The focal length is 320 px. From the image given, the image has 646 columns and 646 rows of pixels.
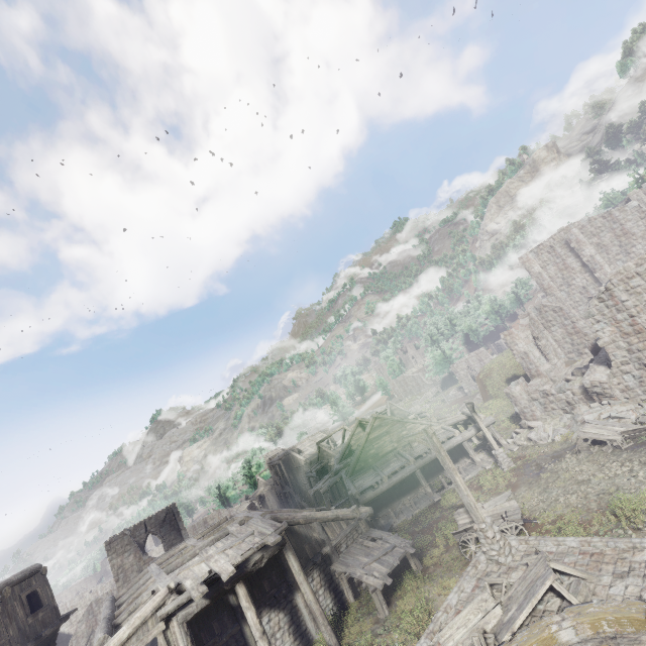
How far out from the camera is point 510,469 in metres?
20.5

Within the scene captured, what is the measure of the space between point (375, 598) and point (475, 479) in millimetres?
11314

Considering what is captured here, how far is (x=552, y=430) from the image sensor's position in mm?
21797

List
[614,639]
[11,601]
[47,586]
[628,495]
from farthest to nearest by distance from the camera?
[47,586] → [11,601] → [628,495] → [614,639]

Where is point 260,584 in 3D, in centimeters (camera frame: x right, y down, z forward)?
(-282, 1189, 1466)

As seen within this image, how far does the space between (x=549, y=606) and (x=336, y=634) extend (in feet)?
32.0

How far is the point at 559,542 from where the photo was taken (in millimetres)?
10180

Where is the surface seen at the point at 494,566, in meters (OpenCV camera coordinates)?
(5.74, 8.17, 10.83)

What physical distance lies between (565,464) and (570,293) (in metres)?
27.0

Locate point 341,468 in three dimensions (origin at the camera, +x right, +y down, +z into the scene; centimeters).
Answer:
(169, 1317, 2916)

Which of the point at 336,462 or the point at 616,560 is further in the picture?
the point at 336,462

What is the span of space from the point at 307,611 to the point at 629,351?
22473 millimetres

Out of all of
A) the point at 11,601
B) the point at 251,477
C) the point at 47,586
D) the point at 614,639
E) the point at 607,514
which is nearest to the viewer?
the point at 614,639

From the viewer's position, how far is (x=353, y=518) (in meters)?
18.0

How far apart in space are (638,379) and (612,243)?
2155 cm

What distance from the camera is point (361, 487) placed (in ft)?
74.3

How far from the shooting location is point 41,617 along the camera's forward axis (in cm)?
1614

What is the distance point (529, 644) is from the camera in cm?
695

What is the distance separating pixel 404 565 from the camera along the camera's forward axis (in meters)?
16.5

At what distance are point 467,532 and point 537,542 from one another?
14.7ft

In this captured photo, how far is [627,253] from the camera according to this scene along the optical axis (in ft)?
107

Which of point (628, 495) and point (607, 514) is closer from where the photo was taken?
point (607, 514)
